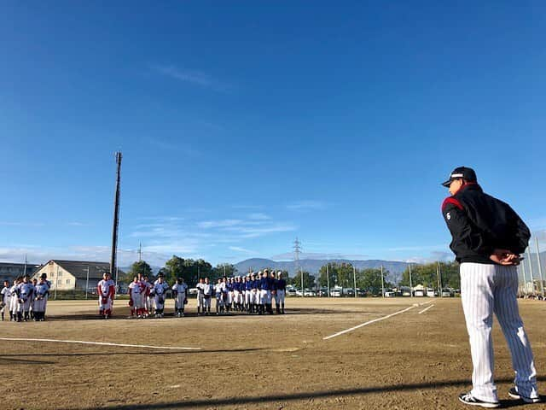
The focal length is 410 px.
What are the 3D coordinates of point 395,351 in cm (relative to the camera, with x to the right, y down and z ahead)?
(210, 251, 706)

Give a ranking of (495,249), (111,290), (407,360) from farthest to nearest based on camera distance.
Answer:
1. (111,290)
2. (407,360)
3. (495,249)

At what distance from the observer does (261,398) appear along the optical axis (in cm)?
413

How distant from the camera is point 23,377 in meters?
5.34

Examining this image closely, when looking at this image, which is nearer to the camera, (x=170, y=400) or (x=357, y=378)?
(x=170, y=400)

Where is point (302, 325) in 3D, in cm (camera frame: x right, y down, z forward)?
(91, 374, 1273)

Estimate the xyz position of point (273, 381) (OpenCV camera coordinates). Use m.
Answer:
(0.01, 2.08, 4.86)

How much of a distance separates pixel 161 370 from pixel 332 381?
2.40 metres

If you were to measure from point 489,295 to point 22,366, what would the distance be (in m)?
6.50

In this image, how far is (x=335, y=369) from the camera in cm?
552

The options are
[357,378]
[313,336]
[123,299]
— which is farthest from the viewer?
[123,299]

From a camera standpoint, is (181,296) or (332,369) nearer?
(332,369)

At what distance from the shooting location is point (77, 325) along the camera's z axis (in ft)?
47.7

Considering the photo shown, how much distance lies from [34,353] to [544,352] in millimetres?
9073

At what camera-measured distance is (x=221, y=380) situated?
496cm

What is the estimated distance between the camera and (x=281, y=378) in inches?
197

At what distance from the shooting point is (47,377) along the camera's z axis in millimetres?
5309

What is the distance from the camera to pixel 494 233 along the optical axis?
13.3 ft

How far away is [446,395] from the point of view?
4.21m

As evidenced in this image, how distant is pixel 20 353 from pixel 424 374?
23.1 feet

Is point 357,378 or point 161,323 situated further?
point 161,323

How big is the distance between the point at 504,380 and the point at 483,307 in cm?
149

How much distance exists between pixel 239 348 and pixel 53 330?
781 cm
